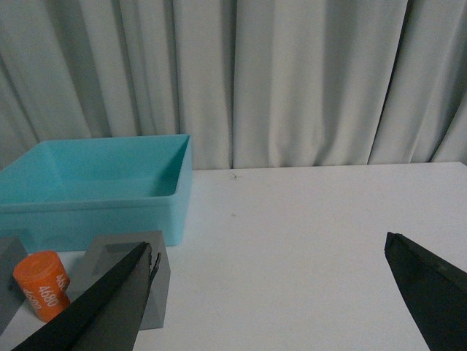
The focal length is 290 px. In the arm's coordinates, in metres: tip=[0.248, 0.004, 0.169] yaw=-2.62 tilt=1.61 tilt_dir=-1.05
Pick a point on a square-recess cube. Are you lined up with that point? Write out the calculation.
Square-recess cube: at (157, 297)
Where the gripper would land if it went straight down: below the image
Gap right in the image ≈ -0.104 m
Gap up in the image ≈ 0.157 m
Image right, in the arm's axes = (cos(yaw), sin(yaw)) = (cos(-2.62), sin(-2.62)) = (-0.867, -0.498)
Image up, in the arm's axes = (-sin(yaw), cos(yaw)) = (0.498, -0.867)
Move = gap right × image right + gap up × image up = -0.104 × (-0.867, -0.498) + 0.157 × (0.498, -0.867) = (0.168, -0.084) m
Target = tip + move = (0.248, 0.004) + (0.168, -0.084) = (0.416, -0.080) m
Distance to move = √(0.168² + (-0.084)²) = 0.188 m
Lined up (within 0.02 m)? 0.188 ≥ 0.02, so no
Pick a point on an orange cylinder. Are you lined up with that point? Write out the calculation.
Orange cylinder: at (43, 286)
Where the gripper would land if it went straight down: below the image
Gap right in the image ≈ -0.234 m
Gap up in the image ≈ 0.156 m
Image right, in the arm's axes = (cos(yaw), sin(yaw)) = (cos(-2.62), sin(-2.62)) = (-0.867, -0.498)
Image up, in the arm's axes = (-sin(yaw), cos(yaw)) = (0.498, -0.867)
Move = gap right × image right + gap up × image up = -0.234 × (-0.867, -0.498) + 0.156 × (0.498, -0.867) = (0.281, -0.019) m
Target = tip + move = (0.248, 0.004) + (0.281, -0.019) = (0.529, -0.015) m
Distance to move = √(0.281² + (-0.019)²) = 0.282 m
Lined up (within 0.02 m)? 0.282 ≥ 0.02, so no
